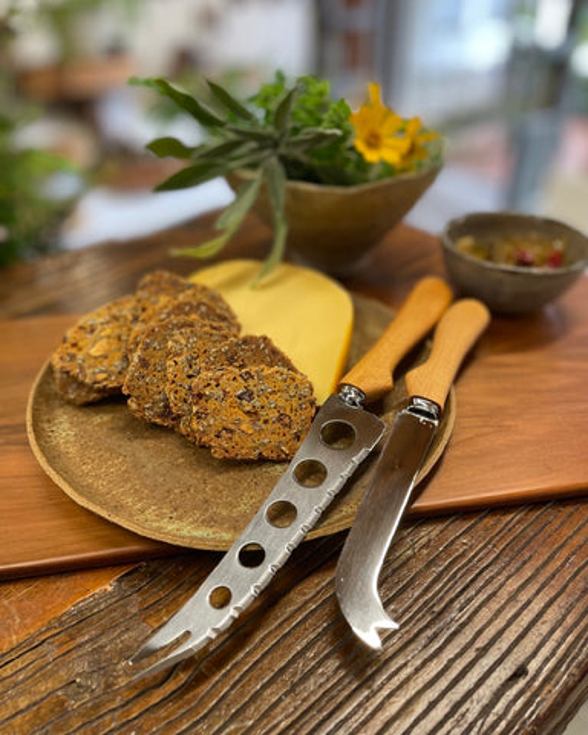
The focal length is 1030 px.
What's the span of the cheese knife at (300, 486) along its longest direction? about 216 millimetres
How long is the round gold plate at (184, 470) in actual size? about 185 millimetres
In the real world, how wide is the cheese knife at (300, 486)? about 23 millimetres
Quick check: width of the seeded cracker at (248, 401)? about 59 millimetres
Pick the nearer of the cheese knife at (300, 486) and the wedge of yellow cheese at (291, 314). the cheese knife
